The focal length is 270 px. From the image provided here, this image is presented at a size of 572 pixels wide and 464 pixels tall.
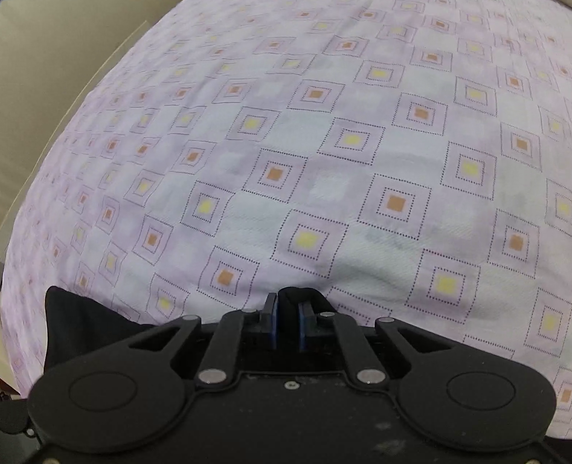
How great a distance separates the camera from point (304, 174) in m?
0.175

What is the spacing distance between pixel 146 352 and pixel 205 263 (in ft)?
0.377

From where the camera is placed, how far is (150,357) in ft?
0.204

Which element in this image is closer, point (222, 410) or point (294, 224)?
point (222, 410)

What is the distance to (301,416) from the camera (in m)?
0.046

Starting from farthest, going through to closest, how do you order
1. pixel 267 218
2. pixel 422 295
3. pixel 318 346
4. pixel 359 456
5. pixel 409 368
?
pixel 267 218
pixel 422 295
pixel 318 346
pixel 409 368
pixel 359 456

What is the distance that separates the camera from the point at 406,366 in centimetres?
6.3

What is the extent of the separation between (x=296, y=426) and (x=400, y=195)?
0.448ft

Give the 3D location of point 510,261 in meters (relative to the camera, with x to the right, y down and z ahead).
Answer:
(0.123, 0.014, 0.109)

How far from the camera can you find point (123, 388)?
48mm

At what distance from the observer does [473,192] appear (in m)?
0.131

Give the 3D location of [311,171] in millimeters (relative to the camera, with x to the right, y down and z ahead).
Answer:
(17, -40, 174)

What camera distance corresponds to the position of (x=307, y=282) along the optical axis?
5.90 inches

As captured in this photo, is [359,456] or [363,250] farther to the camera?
[363,250]

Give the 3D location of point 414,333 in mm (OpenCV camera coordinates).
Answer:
(42, 33, 77)

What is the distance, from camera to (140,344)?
0.072m

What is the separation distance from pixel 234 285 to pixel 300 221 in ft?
0.188

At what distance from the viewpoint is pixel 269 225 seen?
0.559ft

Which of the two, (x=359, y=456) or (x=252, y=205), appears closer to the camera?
(x=359, y=456)

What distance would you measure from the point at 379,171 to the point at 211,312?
0.457ft

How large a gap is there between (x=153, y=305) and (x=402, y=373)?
183 mm

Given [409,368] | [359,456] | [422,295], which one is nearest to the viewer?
[359,456]

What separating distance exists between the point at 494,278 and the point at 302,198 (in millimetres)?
125
